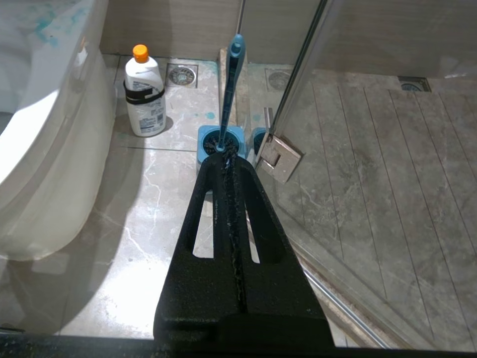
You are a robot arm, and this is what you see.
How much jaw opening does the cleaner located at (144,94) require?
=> 8.9 cm or so.
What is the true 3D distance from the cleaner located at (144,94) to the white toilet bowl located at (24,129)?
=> Somewhere around 36.3 cm.
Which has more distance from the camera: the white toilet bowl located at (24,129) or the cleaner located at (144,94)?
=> The cleaner lies farther out.
